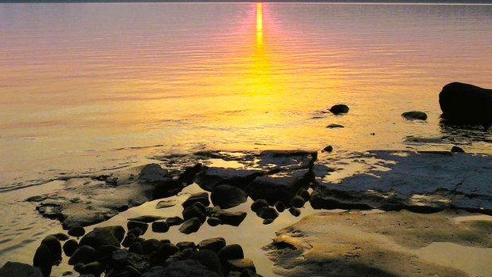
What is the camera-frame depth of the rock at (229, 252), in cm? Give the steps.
Edge pixels: (217, 254), (244, 254)
Physical span across the line of sight ≈ 24.8 cm
Apparent span = 244 - 217 = 27 px
Focal length ≈ 610 px
Depth = focal length * physical span / apparent span = 610 * 24.8 / 27 = 560.3 cm
